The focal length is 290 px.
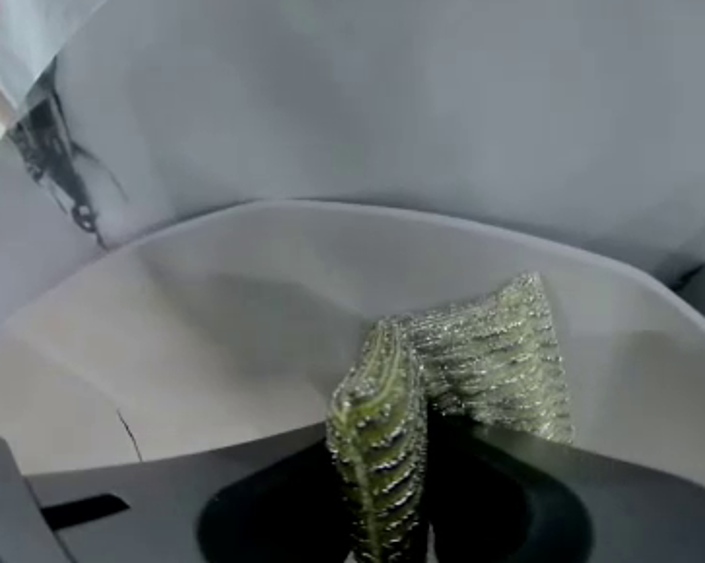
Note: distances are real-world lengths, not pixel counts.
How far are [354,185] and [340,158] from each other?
0.010 meters

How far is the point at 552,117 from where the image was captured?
0.196 feet

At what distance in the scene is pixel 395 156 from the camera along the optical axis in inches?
3.18

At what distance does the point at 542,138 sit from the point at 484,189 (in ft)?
0.077

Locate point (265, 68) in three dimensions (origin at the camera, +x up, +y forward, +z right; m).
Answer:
(0.053, 0.065, -0.024)

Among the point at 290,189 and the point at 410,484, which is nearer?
the point at 410,484

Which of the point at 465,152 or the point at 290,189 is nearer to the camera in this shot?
the point at 465,152

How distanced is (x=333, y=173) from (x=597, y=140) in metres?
0.079

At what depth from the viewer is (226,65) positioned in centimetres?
6.5

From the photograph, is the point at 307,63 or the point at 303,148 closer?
the point at 307,63

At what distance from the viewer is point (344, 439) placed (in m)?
0.074

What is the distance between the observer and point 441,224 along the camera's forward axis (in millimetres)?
87

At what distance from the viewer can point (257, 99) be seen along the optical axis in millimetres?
72

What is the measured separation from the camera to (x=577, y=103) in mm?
55

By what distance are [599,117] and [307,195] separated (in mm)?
91

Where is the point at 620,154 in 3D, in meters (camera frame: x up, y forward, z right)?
(0.038, 0.061, 0.077)

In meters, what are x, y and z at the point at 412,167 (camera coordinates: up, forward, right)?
(0.034, 0.083, 0.017)

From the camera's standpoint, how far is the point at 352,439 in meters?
0.073

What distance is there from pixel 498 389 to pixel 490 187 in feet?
0.235

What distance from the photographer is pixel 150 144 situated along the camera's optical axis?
89mm

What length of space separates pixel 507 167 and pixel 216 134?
0.291 feet
